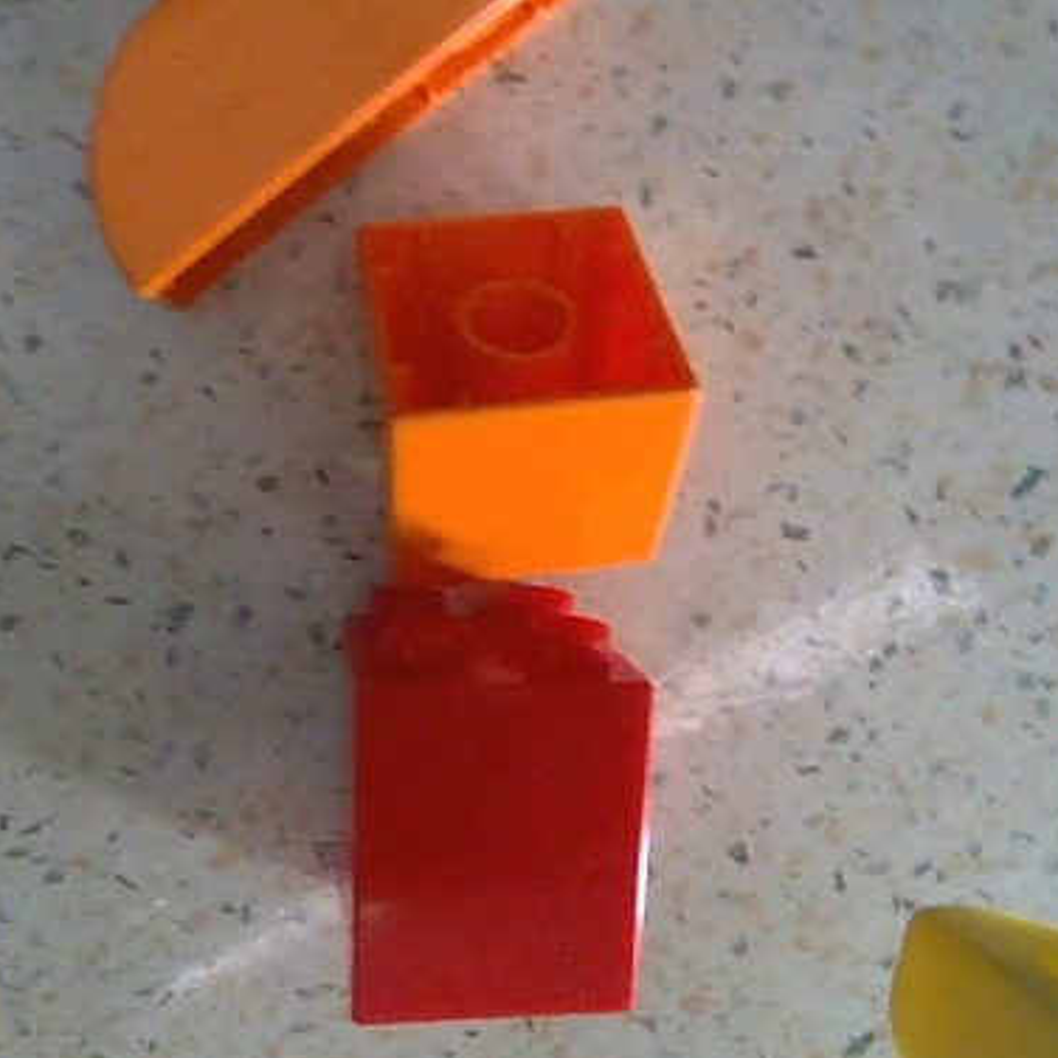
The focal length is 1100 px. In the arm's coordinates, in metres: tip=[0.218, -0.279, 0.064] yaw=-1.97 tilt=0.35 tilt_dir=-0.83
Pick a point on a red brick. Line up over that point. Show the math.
Red brick: at (502, 828)
Going straight down, the gripper lands at: (403, 850)
Error right in the image ≈ 0.011 m
Error up in the image ≈ 0.002 m
Image right, in the arm's axes = (cos(yaw), sin(yaw)) = (cos(-1.97), sin(-1.97)) = (-0.389, -0.921)
Image up, in the arm's axes = (-sin(yaw), cos(yaw)) = (0.921, -0.389)
Move = error right × image right + error up × image up = 0.011 × (-0.389, -0.921) + 0.002 × (0.921, -0.389) = (-0.002, -0.011) m
Goal = tip + move = (0.218, -0.279) + (-0.002, -0.011) = (0.216, -0.290) m
Length of the move = √((-0.002)² + (-0.011)²) = 0.011 m
Lined up before the move (within 0.02 m)? 0.011 < 0.02, so yes
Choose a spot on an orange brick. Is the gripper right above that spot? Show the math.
Orange brick: at (530, 423)
Going straight down, the gripper lands at: (403, 850)
Error right in the image ≈ 0.014 m
Error up in the image ≈ 0.045 m
Image right, in the arm's axes = (cos(yaw), sin(yaw)) = (cos(-1.97), sin(-1.97)) = (-0.389, -0.921)
Image up, in the arm's axes = (-sin(yaw), cos(yaw)) = (0.921, -0.389)
Move = error right × image right + error up × image up = 0.014 × (-0.389, -0.921) + 0.045 × (0.921, -0.389) = (0.036, -0.030) m
Goal = tip + move = (0.218, -0.279) + (0.036, -0.030) = (0.254, -0.309) m
Length of the move = √(0.036² + (-0.030)²) = 0.047 m
Lined up (within 0.02 m)? 0.047 ≥ 0.02, so no
